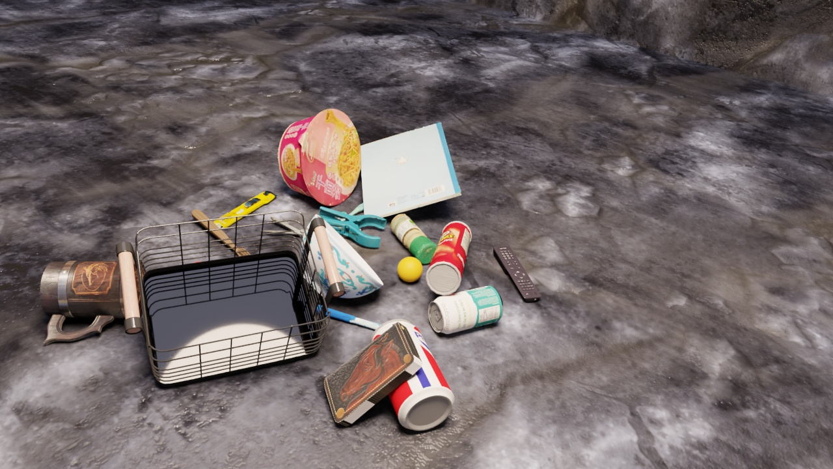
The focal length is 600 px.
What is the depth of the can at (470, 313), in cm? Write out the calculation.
Opposite edges: (428, 319), (502, 301)
Real size ≈ 10.9 cm
Size in the image = √((502 − 428)² + (319 − 301)²) = 76 px
Depth = focal length × real size / size in the image = 600 × 10.9 / 76 = 86.1 cm
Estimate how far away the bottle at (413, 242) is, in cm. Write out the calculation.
Opposite edges: (393, 218), (432, 257)
Real size ≈ 9.5 cm
Size in the image = √((432 − 393)² + (257 − 218)²) = 55 px
Depth = focal length × real size / size in the image = 600 × 9.5 / 55 = 103.6 cm
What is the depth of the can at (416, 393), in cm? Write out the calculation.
Opposite edges: (383, 323), (435, 426)
Real size ≈ 14.3 cm
Size in the image = √((435 − 383)² + (426 − 323)²) = 115 px
Depth = focal length × real size / size in the image = 600 × 14.3 / 115 = 74.6 cm
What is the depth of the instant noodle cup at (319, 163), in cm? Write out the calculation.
Opposite edges: (328, 108), (328, 206)
Real size ≈ 18.5 cm
Size in the image = 206 − 108 = 98 px
Depth = focal length × real size / size in the image = 600 × 18.5 / 98 = 113.3 cm
